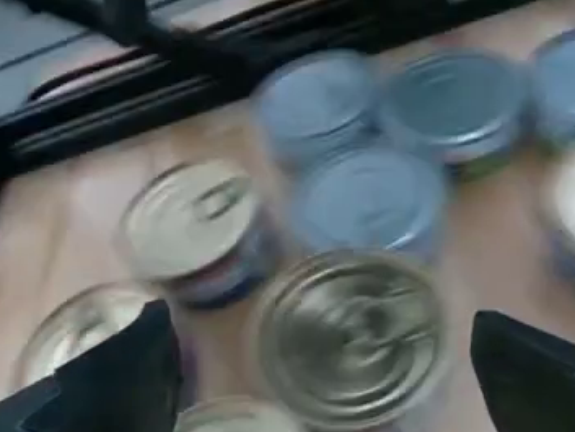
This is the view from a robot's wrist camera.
### the spot at (468, 163) vs the gold tin @ (352, 339), which is further away
spot at (468, 163)

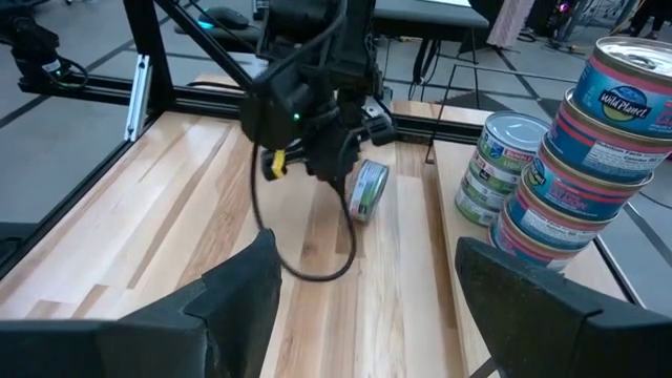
### the spot at (234, 145) vs the tipped tin @ (369, 189), which is further away
spot at (234, 145)

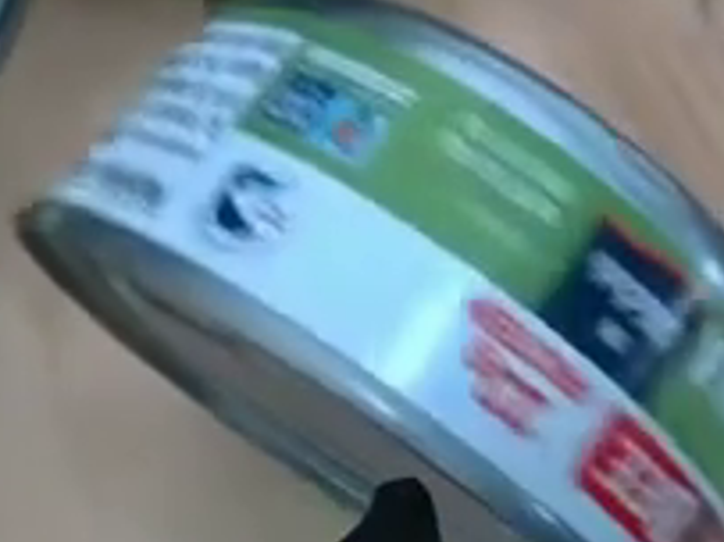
### the green-labelled can @ (426, 326) vs the spot at (329, 493), which is further away
spot at (329, 493)

